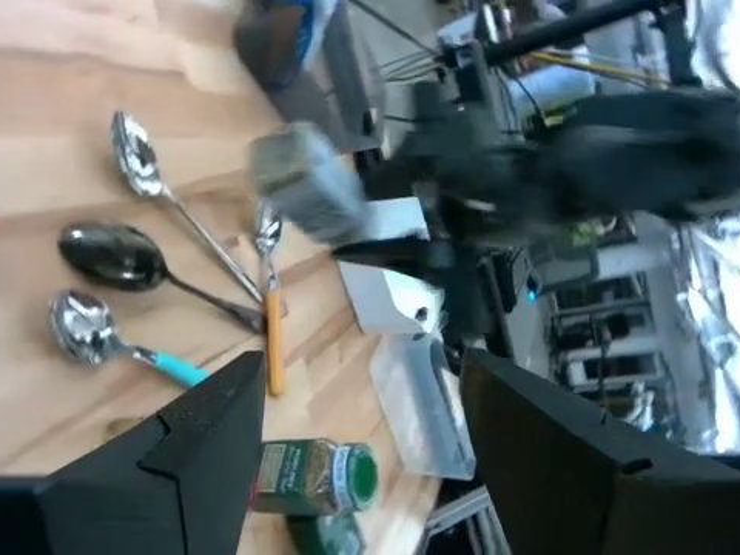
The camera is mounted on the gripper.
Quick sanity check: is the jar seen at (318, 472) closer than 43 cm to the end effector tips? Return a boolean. True
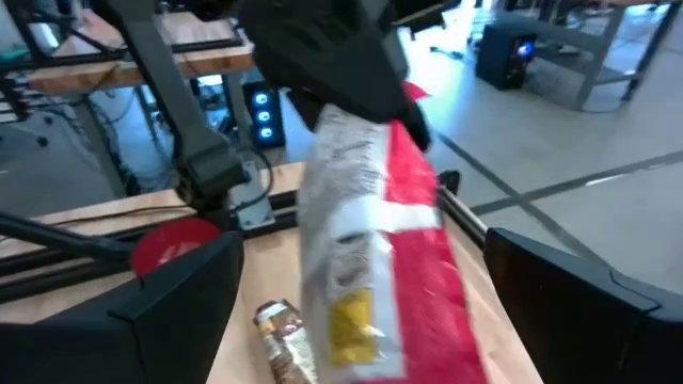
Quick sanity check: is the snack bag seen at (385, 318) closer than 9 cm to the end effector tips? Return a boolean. True
